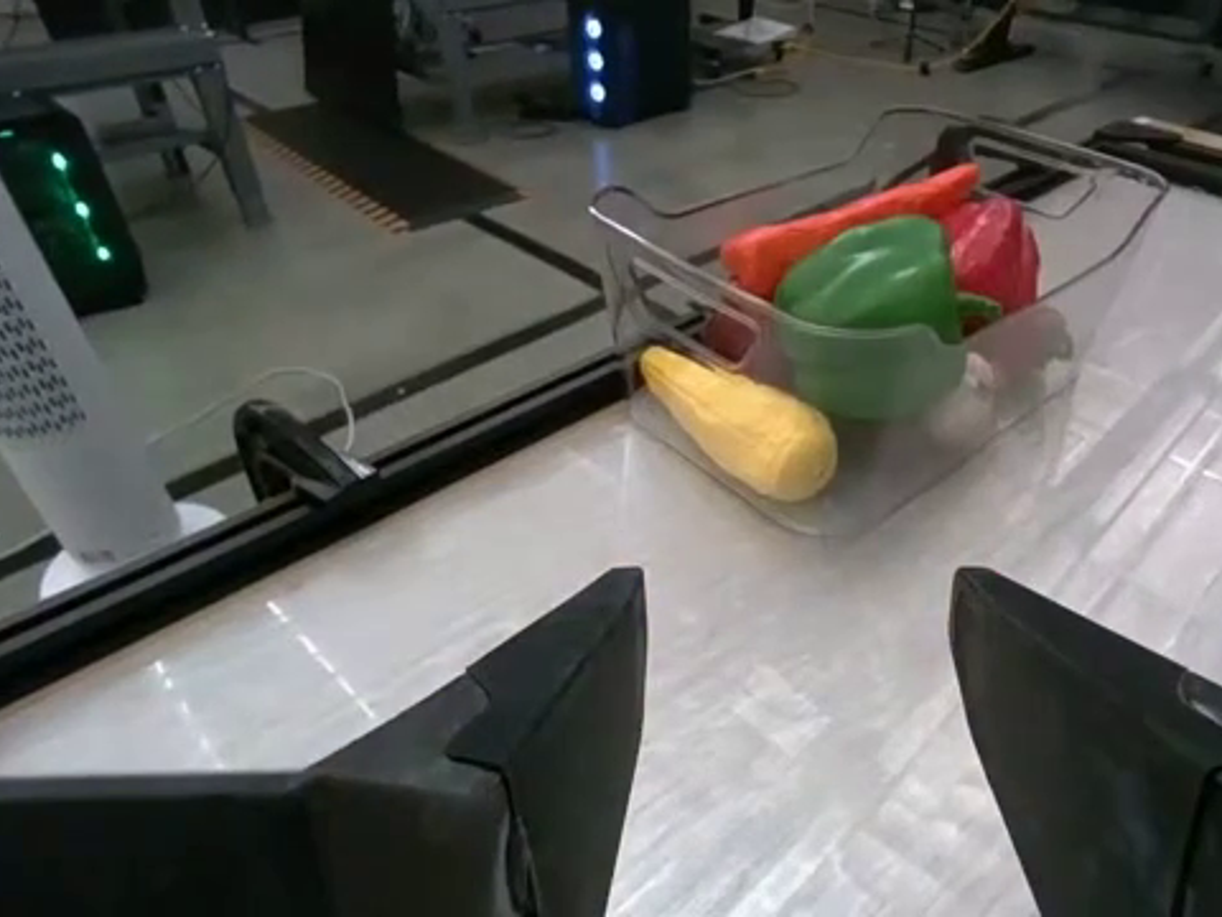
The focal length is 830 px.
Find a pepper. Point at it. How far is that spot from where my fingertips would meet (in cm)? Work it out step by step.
Where the fingertips would meet: pixel (800, 610), depth ≈ 11.0 cm
Pepper: pixel (871, 284), depth ≈ 32.4 cm
Ahead = object depth − fingertip depth = 32.4 − 11.0 = 21.4 cm
Right of the fingertips ≈ 4.8 cm
Down from the fingertips ≈ -9.1 cm
Distance = √(ahead² + right² + down²) = √(21.4² + 4.8² + (-9.1)²) = 23.7 cm
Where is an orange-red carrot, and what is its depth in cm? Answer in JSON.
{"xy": [762, 250], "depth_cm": 40.8}
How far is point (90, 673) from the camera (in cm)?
29.6
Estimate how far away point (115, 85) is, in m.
2.043
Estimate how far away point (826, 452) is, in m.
0.349
